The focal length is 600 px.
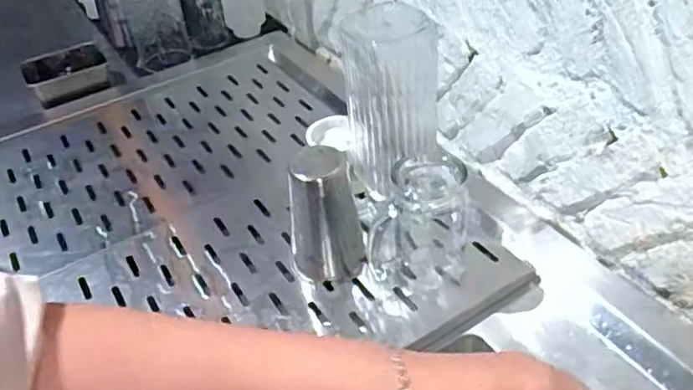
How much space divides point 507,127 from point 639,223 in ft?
0.661

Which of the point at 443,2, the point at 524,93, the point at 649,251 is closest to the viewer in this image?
the point at 649,251

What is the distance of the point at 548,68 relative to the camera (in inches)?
25.95

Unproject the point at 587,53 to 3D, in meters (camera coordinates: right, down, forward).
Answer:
(0.242, -0.141, 0.605)

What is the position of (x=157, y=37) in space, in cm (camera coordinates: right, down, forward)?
(-34.5, -28.8, 110.4)

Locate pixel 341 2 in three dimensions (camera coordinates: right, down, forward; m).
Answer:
(-0.008, -0.322, 1.011)

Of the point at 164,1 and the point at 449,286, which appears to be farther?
the point at 164,1

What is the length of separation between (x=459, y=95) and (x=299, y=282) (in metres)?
0.345

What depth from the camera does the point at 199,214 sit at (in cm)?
76.8

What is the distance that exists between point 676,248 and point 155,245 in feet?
1.889

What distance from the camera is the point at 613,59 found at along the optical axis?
58.4 centimetres

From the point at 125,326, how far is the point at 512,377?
218 millimetres

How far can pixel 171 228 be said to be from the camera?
0.736m

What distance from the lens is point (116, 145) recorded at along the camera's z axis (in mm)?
909

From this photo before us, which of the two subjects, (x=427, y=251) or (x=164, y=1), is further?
(x=164, y=1)

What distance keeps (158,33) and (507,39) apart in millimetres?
673

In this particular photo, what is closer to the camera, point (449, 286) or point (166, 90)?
point (449, 286)

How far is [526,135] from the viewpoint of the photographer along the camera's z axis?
0.740m

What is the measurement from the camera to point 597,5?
572 millimetres

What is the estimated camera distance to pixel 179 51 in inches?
44.41

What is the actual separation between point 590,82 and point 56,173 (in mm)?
710

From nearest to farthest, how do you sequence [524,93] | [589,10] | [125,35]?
1. [589,10]
2. [524,93]
3. [125,35]

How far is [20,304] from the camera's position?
31.1 cm
